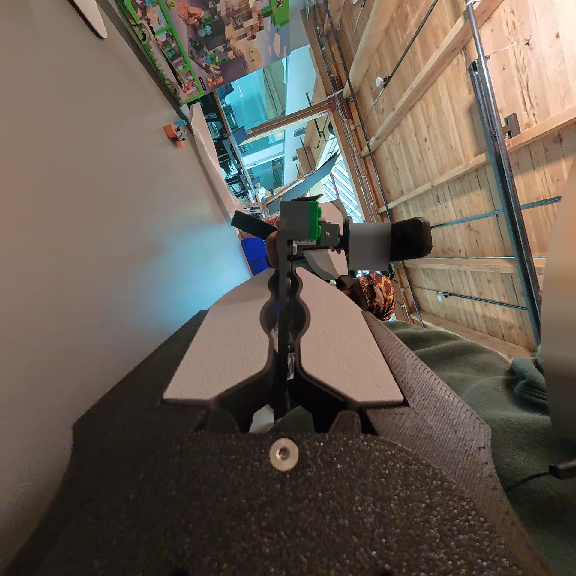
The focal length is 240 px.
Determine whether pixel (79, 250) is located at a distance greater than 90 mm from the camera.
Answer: yes
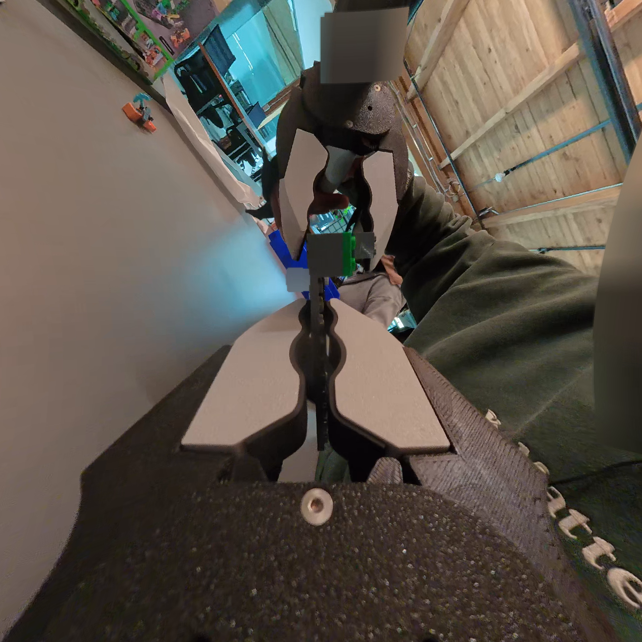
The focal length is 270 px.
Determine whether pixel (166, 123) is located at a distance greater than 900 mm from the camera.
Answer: no
